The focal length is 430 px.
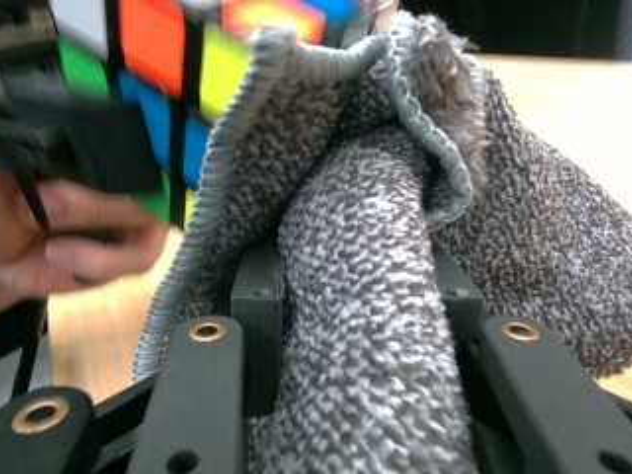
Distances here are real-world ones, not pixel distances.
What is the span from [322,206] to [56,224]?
0.443 ft

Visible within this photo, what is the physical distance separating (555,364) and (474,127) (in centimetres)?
4.7

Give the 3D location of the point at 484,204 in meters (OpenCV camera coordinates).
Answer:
(0.038, -0.007, 0.097)

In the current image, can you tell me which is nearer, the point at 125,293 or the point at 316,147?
the point at 316,147

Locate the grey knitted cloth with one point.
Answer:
[439,228]

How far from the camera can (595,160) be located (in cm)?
32.1

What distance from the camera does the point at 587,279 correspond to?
103 millimetres

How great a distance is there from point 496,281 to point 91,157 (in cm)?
10.2

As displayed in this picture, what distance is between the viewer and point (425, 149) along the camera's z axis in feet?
0.277

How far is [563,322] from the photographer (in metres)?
0.103

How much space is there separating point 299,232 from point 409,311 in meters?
0.026

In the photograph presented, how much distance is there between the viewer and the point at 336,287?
7.0 cm

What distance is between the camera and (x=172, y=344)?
6.5cm

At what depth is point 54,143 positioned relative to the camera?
10.4 cm

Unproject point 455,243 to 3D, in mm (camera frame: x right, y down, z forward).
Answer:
(32, 2, 100)

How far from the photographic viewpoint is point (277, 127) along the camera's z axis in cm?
7.6

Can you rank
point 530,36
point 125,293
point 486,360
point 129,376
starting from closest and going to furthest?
point 486,360 < point 129,376 < point 125,293 < point 530,36

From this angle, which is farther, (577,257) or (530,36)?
(530,36)
